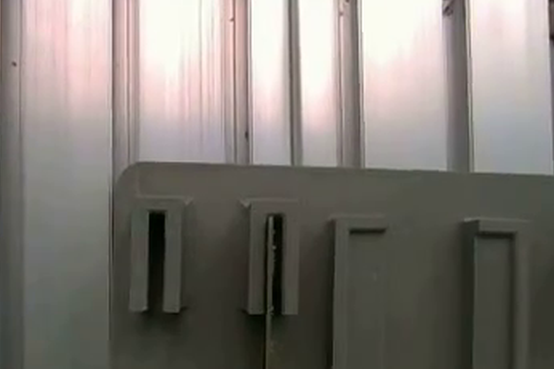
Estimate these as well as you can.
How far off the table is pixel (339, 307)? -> About 1.8 cm.
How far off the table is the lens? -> About 22.3 cm.
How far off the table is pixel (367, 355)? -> About 1.6 cm.
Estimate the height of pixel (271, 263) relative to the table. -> About 2.9 cm.
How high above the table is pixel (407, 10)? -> About 0.0 cm.
